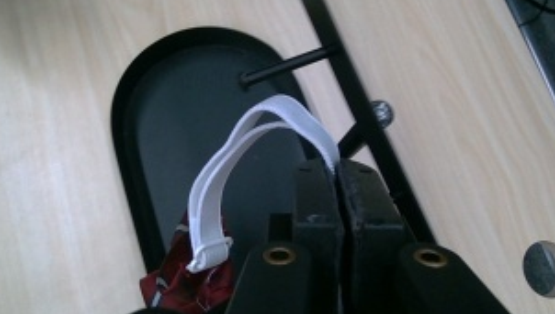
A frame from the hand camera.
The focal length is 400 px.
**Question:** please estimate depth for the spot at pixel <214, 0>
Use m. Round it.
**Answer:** Approx. 0.38 m

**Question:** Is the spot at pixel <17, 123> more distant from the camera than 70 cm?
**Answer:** No

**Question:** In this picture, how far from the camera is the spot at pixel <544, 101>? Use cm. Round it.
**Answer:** Approx. 39 cm

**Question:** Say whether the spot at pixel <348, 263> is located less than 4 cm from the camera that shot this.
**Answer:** No

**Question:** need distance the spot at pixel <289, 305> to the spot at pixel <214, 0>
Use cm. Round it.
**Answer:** Approx. 36 cm

